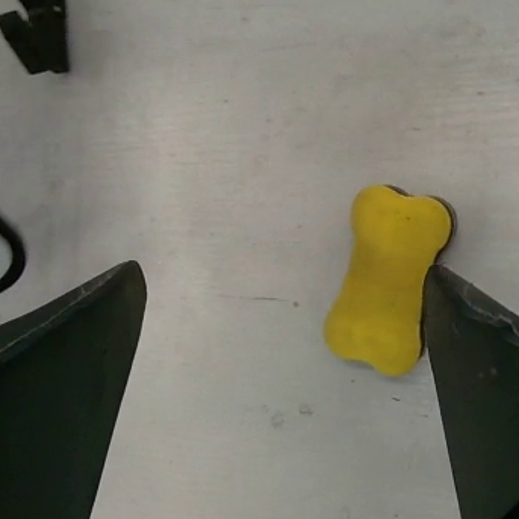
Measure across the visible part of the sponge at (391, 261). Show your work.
True size ~ 6.9 cm
Endpoints: (367, 364), (408, 194)
Size in the image = sqrt((408 - 367)**2 + (364 - 194)**2) = 175 px
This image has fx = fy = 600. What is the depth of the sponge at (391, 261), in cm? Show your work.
Depth = focal length * true size / size in the image = 600 * 6.9 / 175 = 23.7 cm
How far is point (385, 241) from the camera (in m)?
0.231
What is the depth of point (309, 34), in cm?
26.0
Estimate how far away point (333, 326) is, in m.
0.242
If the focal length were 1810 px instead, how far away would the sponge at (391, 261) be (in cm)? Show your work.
Depth = focal length * true size / size in the image = 1810 * 6.9 / 175 = 71.4 cm
